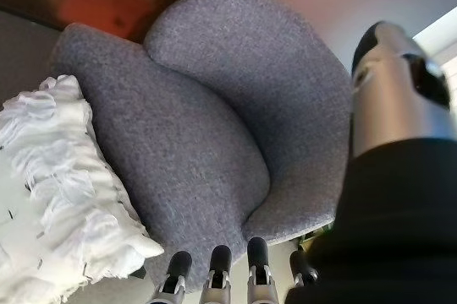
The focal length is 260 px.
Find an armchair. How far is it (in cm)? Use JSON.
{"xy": [223, 127], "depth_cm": 76.8}
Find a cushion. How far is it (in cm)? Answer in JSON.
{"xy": [37, 202], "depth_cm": 39.0}
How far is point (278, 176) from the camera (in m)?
0.850
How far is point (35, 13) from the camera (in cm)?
91.2
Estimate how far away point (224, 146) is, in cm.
71.3
